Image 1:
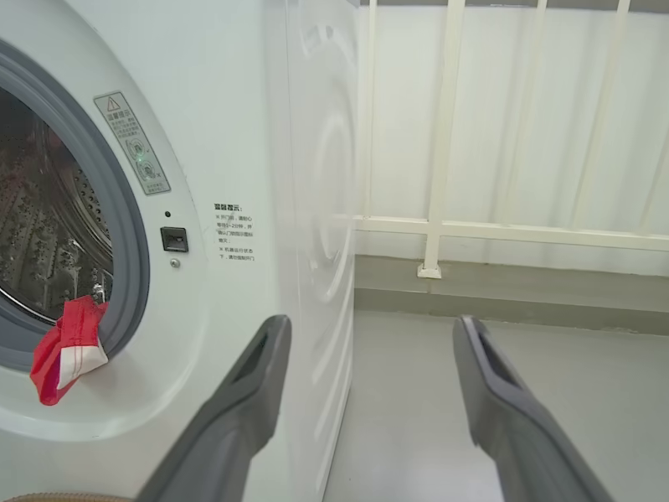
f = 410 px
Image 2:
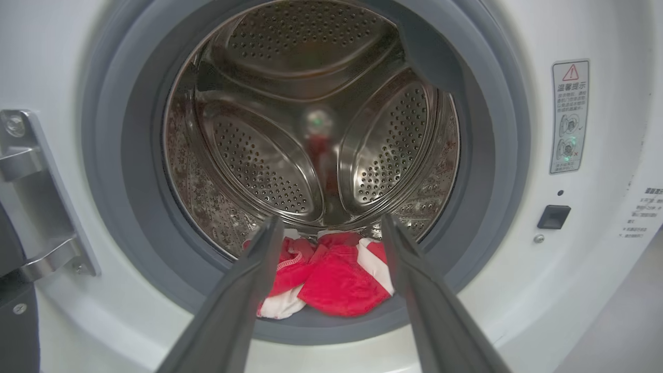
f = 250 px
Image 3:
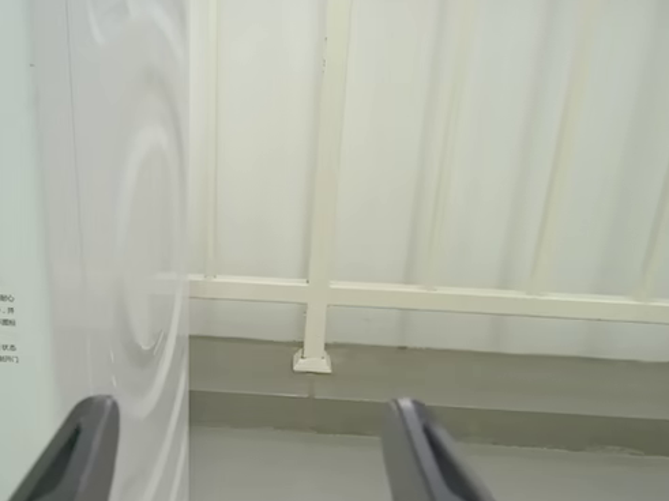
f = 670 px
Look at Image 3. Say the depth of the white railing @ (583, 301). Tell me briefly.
The white railing @ (583, 301) appears at a camera distance of 118.6cm.
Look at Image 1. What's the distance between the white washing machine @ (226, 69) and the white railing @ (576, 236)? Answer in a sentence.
A straight line from the white washing machine @ (226, 69) to the white railing @ (576, 236) would be 104.5cm long.
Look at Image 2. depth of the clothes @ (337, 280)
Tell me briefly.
The camera sees the clothes @ (337, 280) at a depth of 28.1cm.
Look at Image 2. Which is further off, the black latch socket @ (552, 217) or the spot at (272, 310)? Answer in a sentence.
Of the black latch socket @ (552, 217) and the spot at (272, 310), the one sitting further away is the spot at (272, 310).
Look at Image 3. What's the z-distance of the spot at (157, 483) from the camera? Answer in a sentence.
The z-distance from the camera to the spot at (157, 483) is 58.1cm.
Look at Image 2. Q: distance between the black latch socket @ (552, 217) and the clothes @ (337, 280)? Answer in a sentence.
From the black latch socket @ (552, 217) to the clothes @ (337, 280) it is 20.7cm.
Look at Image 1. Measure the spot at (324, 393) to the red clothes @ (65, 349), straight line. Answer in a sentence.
Measured in 3D, the distance from the spot at (324, 393) to the red clothes @ (65, 349) is 30.3cm.
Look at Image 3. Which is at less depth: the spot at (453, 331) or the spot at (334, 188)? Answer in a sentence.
Comparing the spot at (453, 331) with the spot at (334, 188), the nearer to the camera is the spot at (334, 188).
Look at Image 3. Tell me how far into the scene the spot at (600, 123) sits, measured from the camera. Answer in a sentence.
The distance between the lens and the spot at (600, 123) is 117.3cm.
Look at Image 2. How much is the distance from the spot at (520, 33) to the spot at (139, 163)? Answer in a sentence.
From the spot at (520, 33) to the spot at (139, 163) it is 27.2cm.
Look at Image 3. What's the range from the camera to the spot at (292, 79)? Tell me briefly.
The spot at (292, 79) sits 108.1cm from the camera.
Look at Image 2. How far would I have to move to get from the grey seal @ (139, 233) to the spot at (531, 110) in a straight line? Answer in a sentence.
The Euclidean distance from the grey seal @ (139, 233) to the spot at (531, 110) measures 29.6cm.
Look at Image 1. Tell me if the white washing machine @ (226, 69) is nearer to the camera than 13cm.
No.
